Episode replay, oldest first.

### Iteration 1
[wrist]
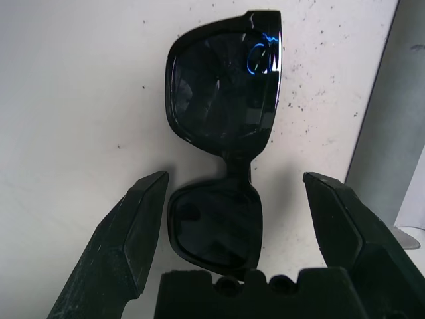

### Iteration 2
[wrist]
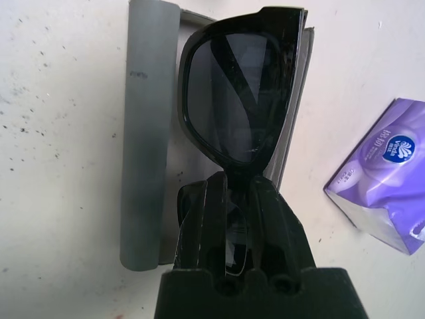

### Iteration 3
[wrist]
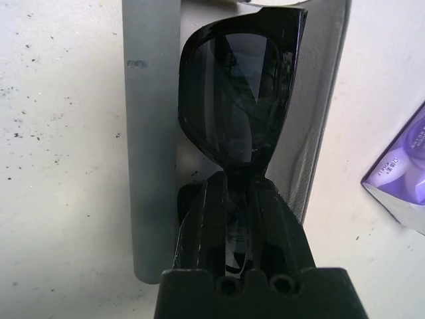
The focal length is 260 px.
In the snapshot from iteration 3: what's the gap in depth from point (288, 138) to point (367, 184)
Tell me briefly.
Point (367, 184) is farther by 8.1 cm.
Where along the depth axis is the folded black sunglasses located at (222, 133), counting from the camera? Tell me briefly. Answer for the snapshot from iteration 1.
12.2 cm from the camera.
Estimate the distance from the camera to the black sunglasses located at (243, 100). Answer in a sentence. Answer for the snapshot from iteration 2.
The camera is 10.8 cm from the black sunglasses located at (243, 100).
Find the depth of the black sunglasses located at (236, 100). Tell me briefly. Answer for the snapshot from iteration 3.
Looks like 10.9 cm.
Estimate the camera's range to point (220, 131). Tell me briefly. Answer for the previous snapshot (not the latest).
Somewhere near 11.8 cm.
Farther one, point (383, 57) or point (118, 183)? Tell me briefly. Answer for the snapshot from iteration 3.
Point (383, 57), I'd say.
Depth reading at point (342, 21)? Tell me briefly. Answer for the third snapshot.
Its depth is about 10.2 cm.
